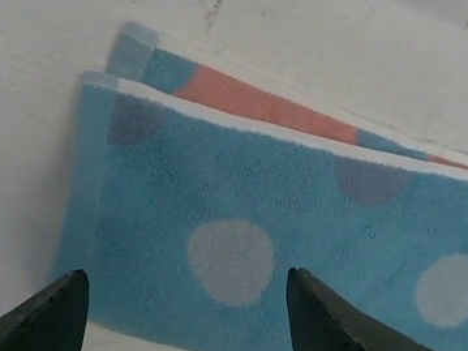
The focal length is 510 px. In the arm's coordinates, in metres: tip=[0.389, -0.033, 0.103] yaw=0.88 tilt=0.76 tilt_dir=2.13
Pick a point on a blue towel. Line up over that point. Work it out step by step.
Blue towel: pixel (198, 202)
Where the gripper would land: (140, 220)
Error right in the picture: about 0.028 m
Error up in the picture: about 0.007 m
Picture right, in the arm's axes = (cos(yaw), sin(yaw)) = (cos(0.88), sin(0.88)) = (0.637, 0.771)
Picture up, in the arm's axes = (-sin(yaw), cos(yaw)) = (-0.771, 0.637)
Move = error right * picture right + error up * picture up = 0.028 * (0.637, 0.771) + 0.007 * (-0.771, 0.637) = (0.012, 0.026) m
New position = tip + move = (0.389, -0.033) + (0.012, 0.026) = (0.401, -0.007) m
Distance to move = sqrt(0.012^2 + 0.026^2) = 0.029 m
Lined up before moving (within 0.02 m)? 0.029 >= 0.02, so no
